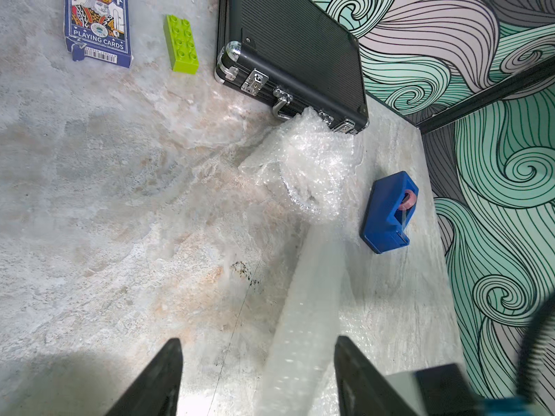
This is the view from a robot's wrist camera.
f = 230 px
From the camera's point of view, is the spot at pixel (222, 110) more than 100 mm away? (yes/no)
Yes
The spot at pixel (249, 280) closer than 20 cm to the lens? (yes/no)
No
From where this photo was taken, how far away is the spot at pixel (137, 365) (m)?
0.215 m
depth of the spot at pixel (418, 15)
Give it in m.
0.511 m
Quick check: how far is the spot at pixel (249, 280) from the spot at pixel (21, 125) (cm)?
28.3 cm
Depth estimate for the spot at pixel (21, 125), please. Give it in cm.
20.1 cm
